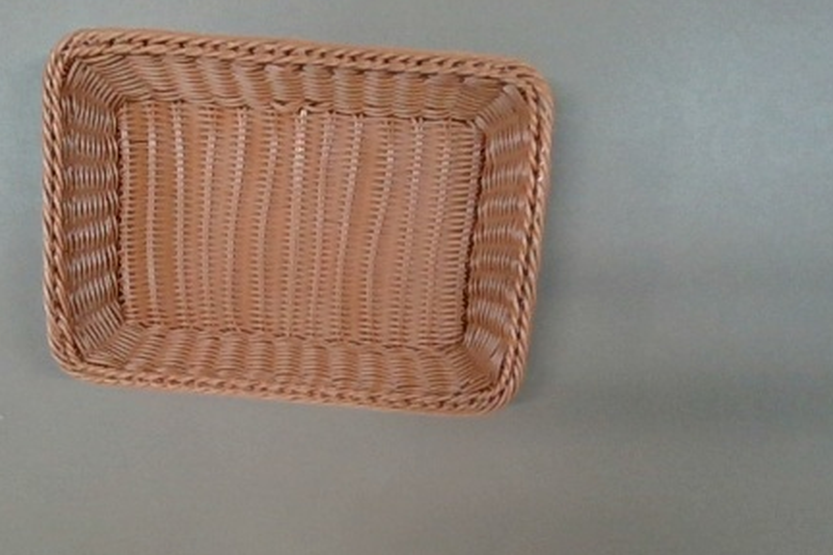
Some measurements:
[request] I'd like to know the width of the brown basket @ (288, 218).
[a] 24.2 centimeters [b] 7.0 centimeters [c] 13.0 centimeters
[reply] a
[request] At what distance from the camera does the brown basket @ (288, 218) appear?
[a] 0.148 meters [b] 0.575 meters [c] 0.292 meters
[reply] b
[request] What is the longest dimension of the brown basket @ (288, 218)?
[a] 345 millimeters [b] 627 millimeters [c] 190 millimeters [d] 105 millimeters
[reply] a
